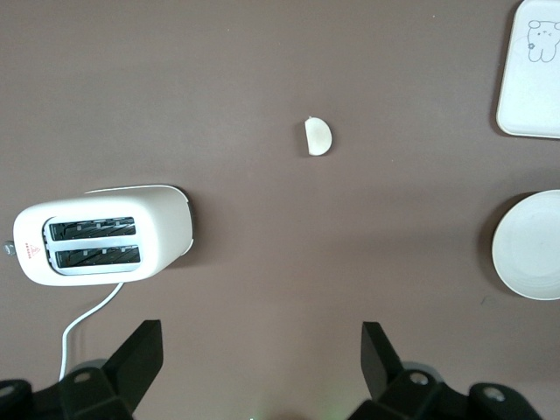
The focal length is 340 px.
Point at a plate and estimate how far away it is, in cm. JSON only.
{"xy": [526, 244], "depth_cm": 60.6}
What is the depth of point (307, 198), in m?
0.62
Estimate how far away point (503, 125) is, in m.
0.57
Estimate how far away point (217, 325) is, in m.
0.67
